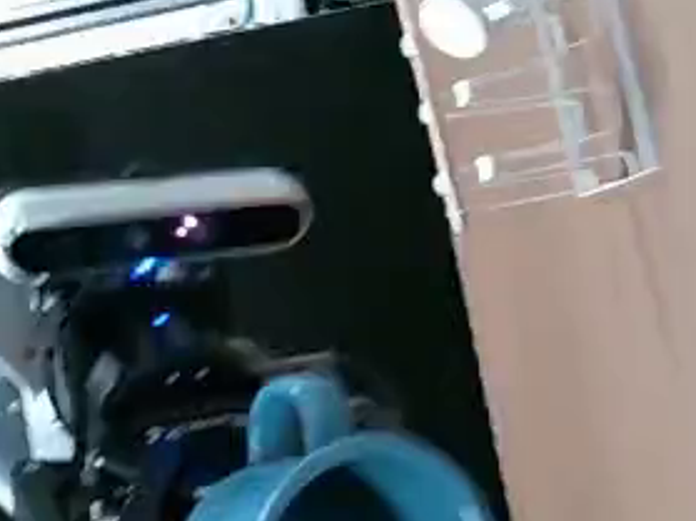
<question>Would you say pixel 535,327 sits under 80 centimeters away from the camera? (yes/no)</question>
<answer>No.</answer>
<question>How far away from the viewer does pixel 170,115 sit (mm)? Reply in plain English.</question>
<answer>Pixel 170,115 lies at roughly 1420 millimeters from the camera.</answer>
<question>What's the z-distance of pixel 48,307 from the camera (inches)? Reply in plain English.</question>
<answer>The camera sees pixel 48,307 at a depth of 13.3 inches.</answer>
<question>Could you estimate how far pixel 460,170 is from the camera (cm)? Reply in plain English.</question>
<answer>In camera coordinates, pixel 460,170 has a depth of 103.2 centimeters.</answer>
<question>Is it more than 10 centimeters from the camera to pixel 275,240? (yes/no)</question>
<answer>Yes.</answer>
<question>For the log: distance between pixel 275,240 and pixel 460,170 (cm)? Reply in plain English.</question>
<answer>The 3D distance between pixel 275,240 and pixel 460,170 comes to 71.6 centimeters.</answer>
